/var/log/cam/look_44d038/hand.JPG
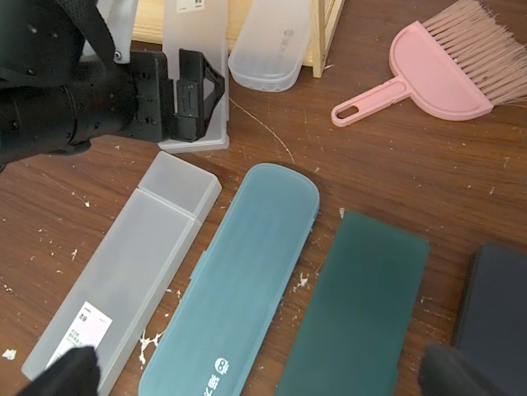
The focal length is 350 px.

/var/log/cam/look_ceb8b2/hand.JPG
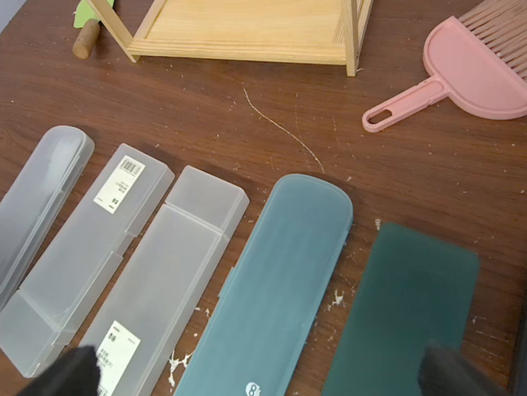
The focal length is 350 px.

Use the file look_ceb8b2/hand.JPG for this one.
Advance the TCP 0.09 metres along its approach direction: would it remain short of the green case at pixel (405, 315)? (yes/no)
yes
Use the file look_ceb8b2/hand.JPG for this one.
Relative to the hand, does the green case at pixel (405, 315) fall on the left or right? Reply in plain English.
Aligning the TCP with the green case at pixel (405, 315) requires a shift to the right.
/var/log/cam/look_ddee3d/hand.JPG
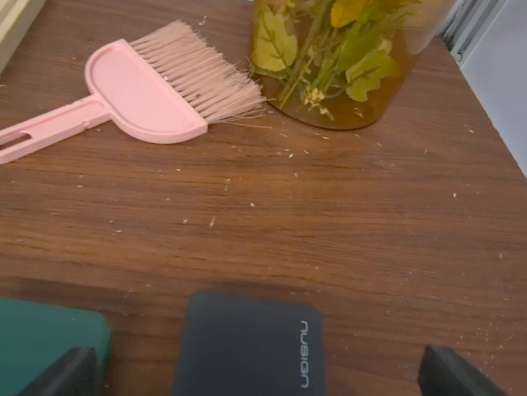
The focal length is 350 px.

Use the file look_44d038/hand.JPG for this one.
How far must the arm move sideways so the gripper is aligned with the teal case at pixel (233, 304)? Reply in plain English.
The sideways correction needed to align the end effector with the teal case at pixel (233, 304) is 0.012 metres to the left.
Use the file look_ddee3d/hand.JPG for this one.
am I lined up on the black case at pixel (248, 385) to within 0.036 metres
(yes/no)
no
